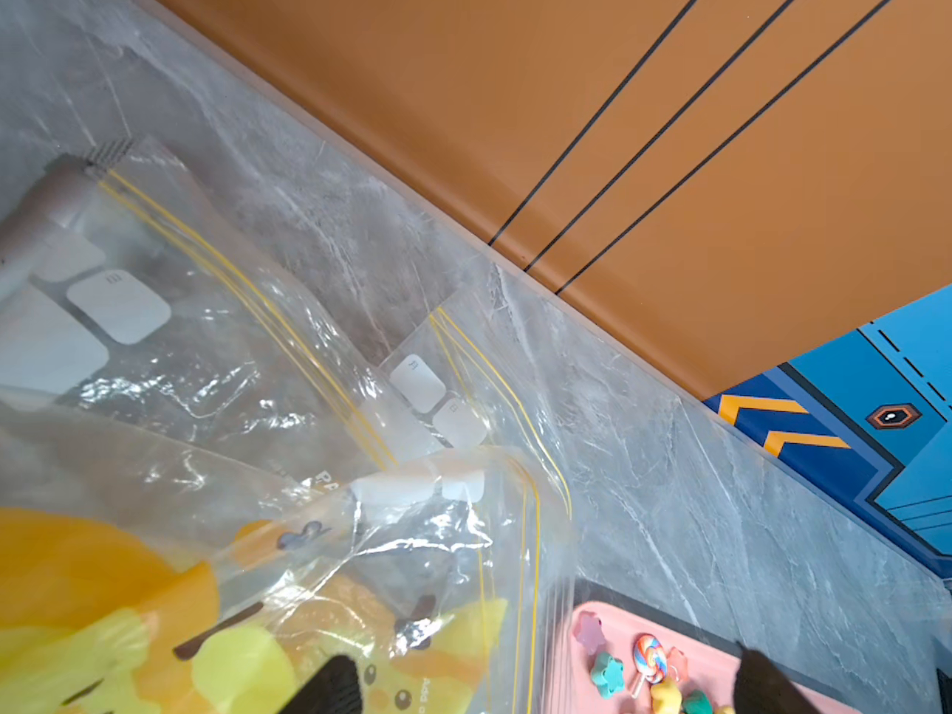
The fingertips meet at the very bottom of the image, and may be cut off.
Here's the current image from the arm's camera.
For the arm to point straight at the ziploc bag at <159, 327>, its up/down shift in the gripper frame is 3 cm up.
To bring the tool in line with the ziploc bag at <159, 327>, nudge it left.
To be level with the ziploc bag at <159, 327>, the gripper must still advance 10 cm.
